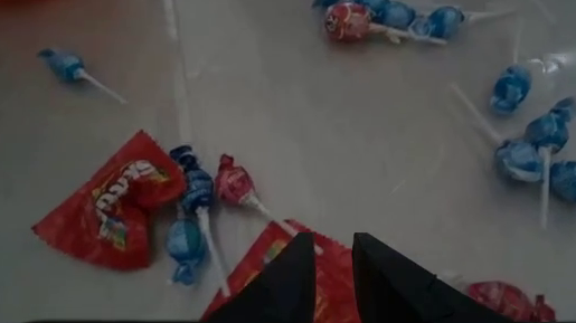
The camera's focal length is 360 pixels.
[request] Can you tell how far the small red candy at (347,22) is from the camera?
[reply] It's roughly 25 centimetres from the lens.
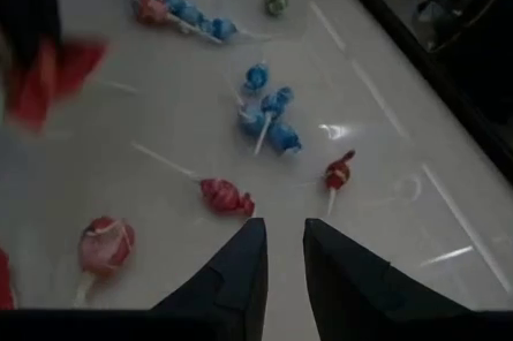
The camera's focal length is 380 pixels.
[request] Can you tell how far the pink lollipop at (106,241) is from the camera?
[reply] It's roughly 19 centimetres from the lens.
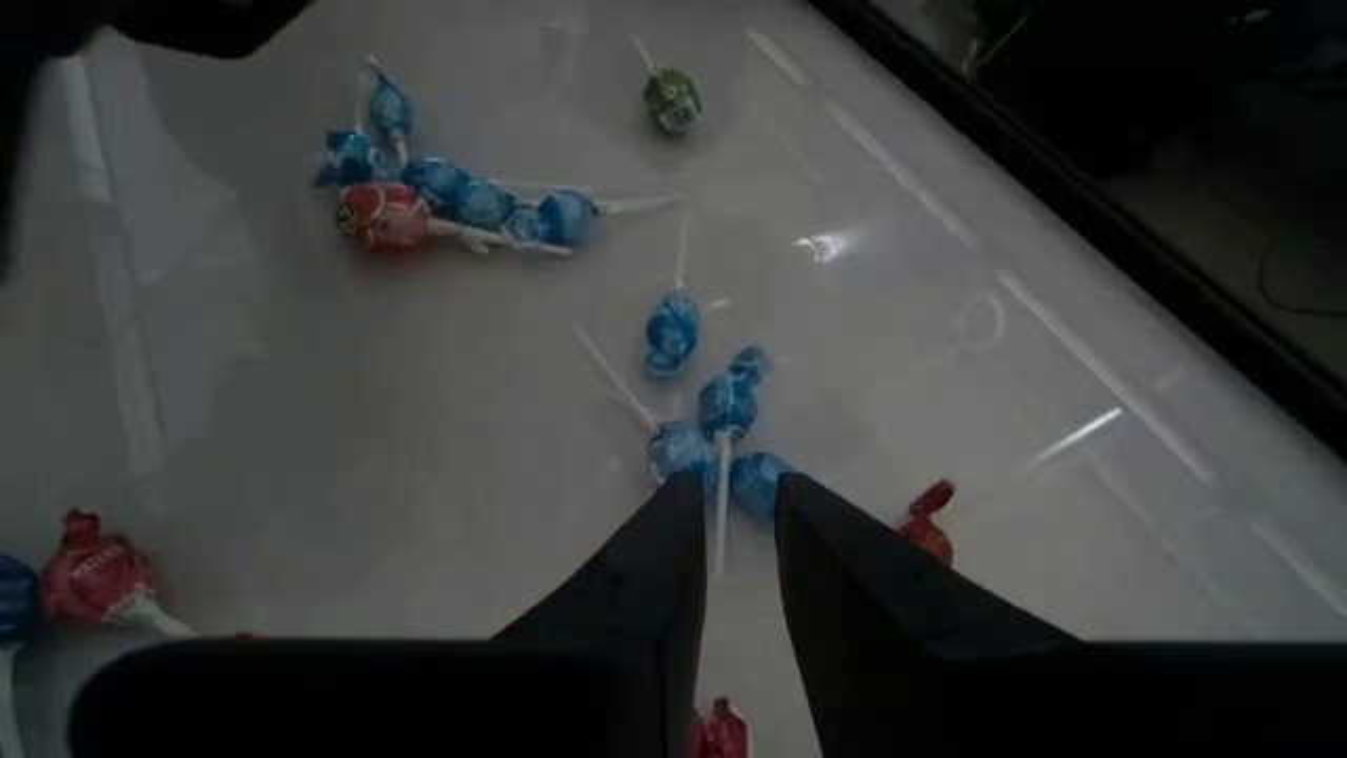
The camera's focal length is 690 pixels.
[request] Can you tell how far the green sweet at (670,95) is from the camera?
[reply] It's roughly 33 centimetres from the lens.
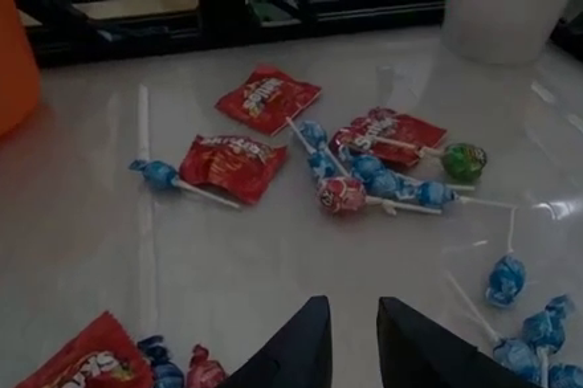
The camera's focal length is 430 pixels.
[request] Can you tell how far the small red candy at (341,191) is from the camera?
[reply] It's roughly 29 centimetres from the lens.
